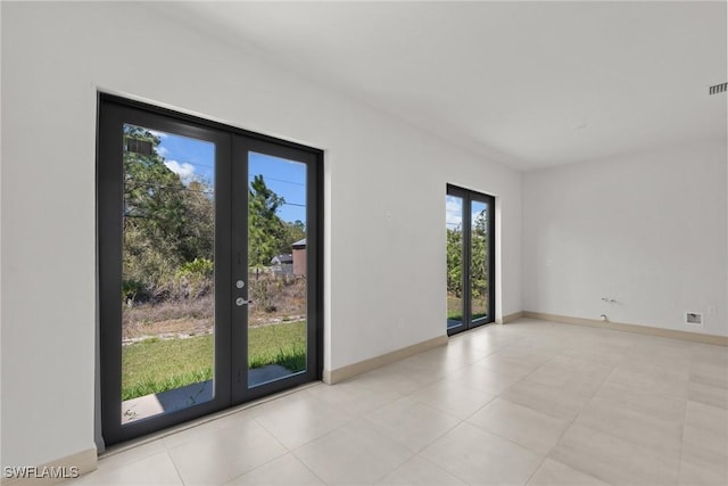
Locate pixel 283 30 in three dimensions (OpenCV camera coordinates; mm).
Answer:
(-600, -1591, 2406)

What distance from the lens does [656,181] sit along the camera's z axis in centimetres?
510

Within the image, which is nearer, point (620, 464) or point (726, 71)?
point (620, 464)

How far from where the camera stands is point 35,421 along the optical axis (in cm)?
178

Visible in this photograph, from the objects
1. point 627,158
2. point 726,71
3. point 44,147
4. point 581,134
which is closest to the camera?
point 44,147

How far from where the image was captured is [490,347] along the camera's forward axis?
4.46 m

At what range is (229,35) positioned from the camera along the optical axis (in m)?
2.47

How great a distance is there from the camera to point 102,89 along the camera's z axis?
207cm

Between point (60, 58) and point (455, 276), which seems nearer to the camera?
point (60, 58)

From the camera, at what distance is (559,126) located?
13.8 feet

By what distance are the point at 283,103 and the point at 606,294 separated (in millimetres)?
5969

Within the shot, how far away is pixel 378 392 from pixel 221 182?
2.35 meters

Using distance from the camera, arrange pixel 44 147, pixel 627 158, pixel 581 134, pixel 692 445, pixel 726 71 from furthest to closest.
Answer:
pixel 627 158, pixel 581 134, pixel 726 71, pixel 692 445, pixel 44 147

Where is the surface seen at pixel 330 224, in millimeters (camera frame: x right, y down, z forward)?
(-340, -184, 3258)

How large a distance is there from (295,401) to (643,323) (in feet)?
18.5

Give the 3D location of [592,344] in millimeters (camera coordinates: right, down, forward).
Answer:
(3248, 1442, 4582)

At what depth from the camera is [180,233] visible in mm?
2486

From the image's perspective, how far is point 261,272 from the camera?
2922mm

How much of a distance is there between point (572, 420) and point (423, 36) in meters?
3.19

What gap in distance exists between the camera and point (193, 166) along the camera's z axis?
8.41 ft

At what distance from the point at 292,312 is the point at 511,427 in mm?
2076

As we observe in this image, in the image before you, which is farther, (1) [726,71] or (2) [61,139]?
(1) [726,71]

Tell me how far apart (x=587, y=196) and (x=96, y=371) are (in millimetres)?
6993
